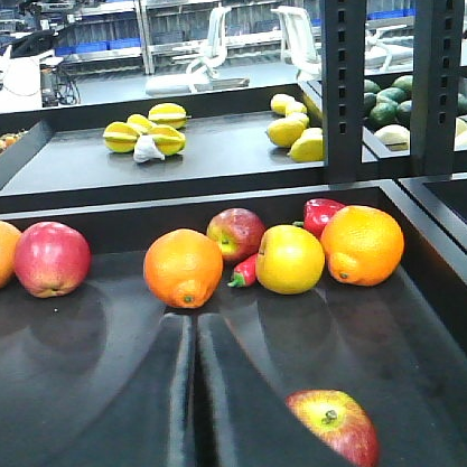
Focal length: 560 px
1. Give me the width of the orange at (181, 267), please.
9.2 centimetres
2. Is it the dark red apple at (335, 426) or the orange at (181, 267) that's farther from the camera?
the orange
